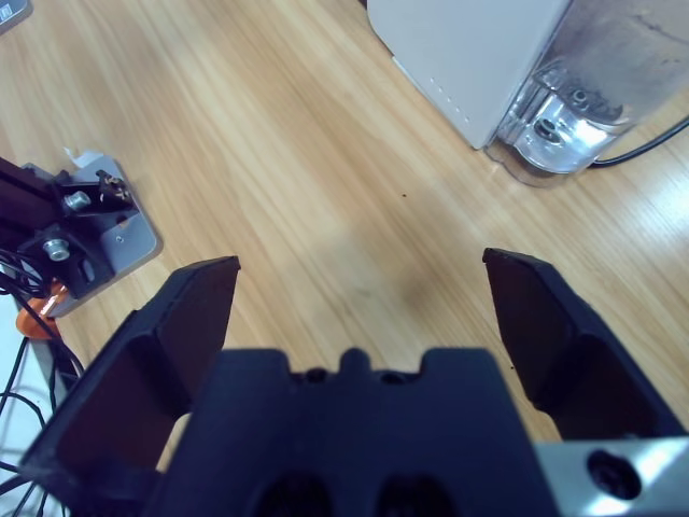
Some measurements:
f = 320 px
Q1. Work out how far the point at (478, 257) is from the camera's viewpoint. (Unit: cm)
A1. 26 centimetres.

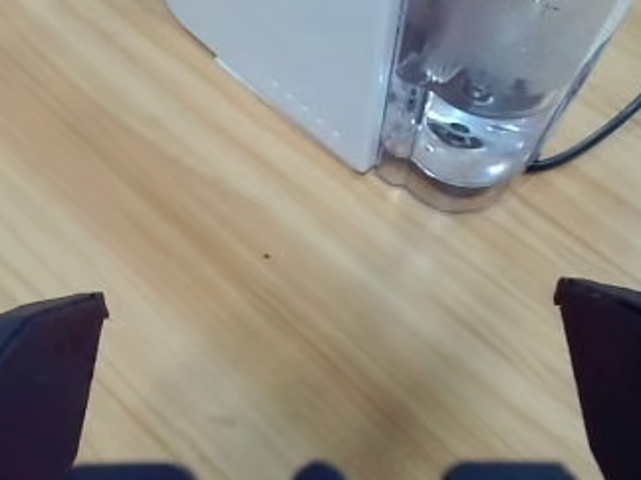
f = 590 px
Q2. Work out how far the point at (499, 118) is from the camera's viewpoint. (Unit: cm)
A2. 27 centimetres.

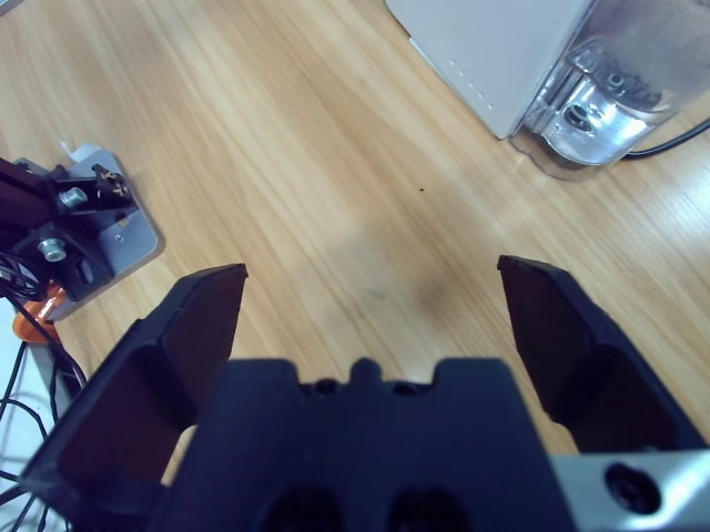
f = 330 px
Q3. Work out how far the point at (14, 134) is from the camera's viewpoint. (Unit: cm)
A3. 30 centimetres.

